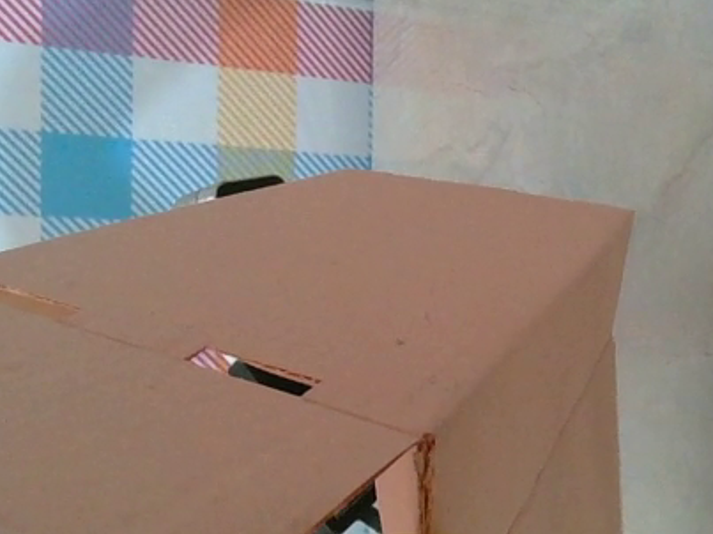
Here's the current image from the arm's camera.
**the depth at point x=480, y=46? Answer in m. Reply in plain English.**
The depth is 0.507 meters.

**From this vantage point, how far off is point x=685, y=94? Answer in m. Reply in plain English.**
Close to 0.298 meters.

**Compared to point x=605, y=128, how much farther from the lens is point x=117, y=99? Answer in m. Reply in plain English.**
Depth difference is 0.415 meters.

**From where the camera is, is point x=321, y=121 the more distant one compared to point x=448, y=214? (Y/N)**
Y

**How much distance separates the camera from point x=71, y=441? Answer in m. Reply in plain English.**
About 0.083 meters.

